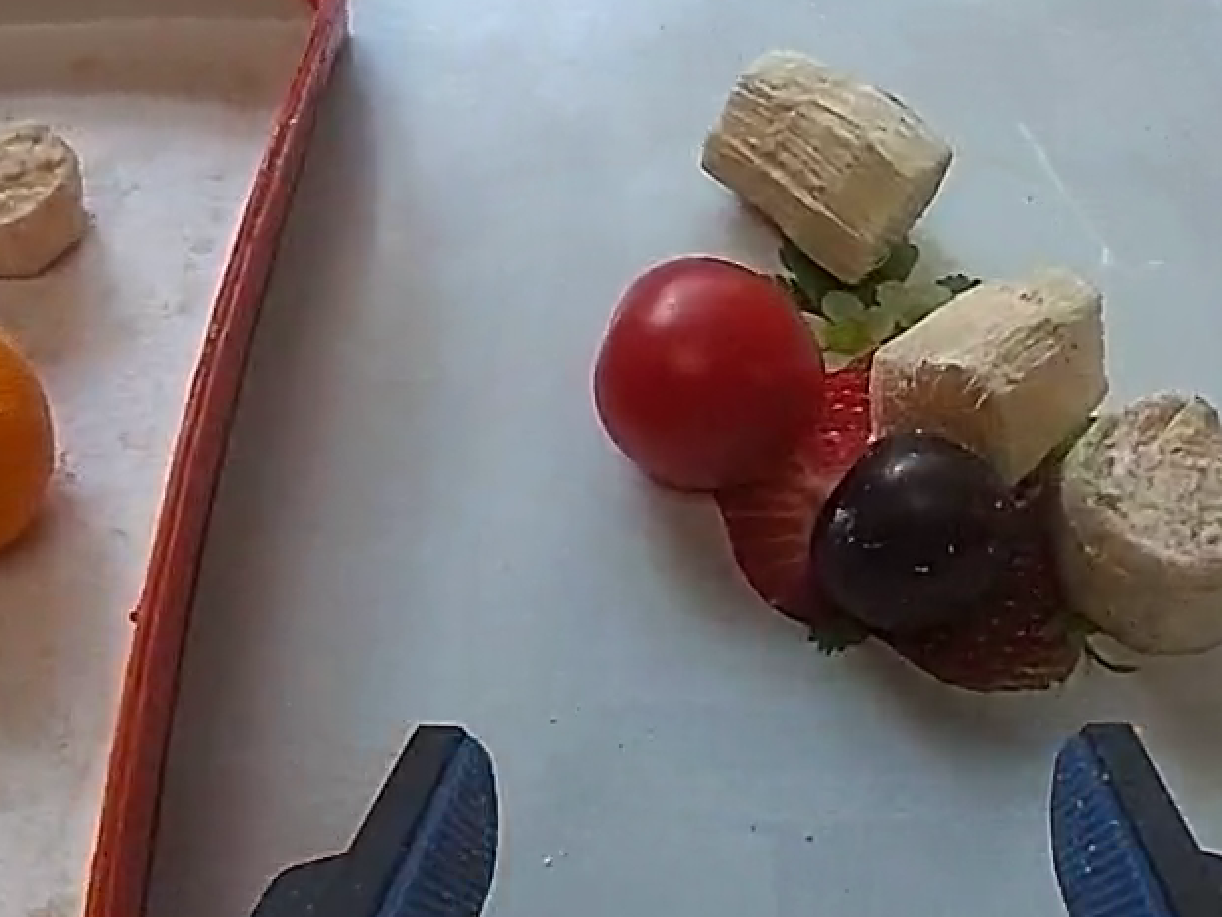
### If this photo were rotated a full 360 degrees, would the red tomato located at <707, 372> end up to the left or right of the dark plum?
left

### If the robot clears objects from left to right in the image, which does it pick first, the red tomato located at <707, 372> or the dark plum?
the red tomato

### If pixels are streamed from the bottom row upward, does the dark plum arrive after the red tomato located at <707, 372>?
no

